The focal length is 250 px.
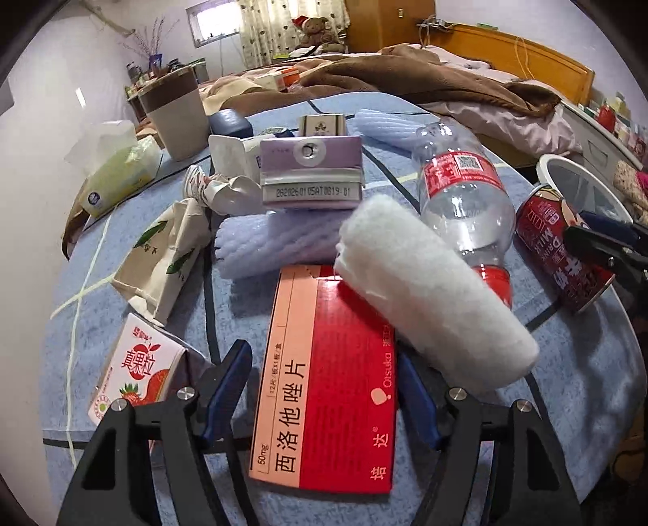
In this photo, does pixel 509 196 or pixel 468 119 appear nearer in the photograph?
pixel 509 196

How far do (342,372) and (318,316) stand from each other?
27 mm

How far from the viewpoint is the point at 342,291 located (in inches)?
4.55

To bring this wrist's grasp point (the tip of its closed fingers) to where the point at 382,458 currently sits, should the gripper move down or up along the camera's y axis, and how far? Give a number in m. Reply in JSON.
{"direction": "down", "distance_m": 0.033}

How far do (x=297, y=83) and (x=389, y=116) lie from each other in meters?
0.589

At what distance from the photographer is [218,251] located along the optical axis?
12.6 cm

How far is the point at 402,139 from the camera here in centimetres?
20.8

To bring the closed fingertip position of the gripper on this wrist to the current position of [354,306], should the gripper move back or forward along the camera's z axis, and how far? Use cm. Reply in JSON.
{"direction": "back", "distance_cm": 2.0}

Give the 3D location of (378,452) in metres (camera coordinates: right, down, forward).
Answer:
(0.022, 0.066, 0.076)

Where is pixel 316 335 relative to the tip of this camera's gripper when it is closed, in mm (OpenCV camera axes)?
(-2, -11, -25)

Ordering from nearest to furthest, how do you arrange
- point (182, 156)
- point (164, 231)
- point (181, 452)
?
1. point (181, 452)
2. point (164, 231)
3. point (182, 156)

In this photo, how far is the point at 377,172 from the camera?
20.2cm

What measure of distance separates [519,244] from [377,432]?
0.165 metres

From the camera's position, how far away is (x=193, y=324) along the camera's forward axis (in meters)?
0.139

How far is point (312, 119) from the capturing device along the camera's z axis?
5.36 inches

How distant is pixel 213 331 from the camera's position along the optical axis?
0.135 meters

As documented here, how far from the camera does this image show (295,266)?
12.6 cm

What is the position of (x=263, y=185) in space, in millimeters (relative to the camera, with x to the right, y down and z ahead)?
(-27, -45, 111)

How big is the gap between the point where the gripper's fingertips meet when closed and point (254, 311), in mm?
42

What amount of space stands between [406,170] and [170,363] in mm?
225

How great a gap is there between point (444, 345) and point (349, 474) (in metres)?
0.062

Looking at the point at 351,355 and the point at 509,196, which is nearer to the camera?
the point at 351,355

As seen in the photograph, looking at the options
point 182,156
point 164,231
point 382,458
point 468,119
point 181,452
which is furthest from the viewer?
point 468,119

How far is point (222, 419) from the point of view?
7.5cm

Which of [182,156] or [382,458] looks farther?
[182,156]

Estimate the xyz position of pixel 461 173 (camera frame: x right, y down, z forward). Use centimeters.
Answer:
(7.4, -5.6, 10.8)

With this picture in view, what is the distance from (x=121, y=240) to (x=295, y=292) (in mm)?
227
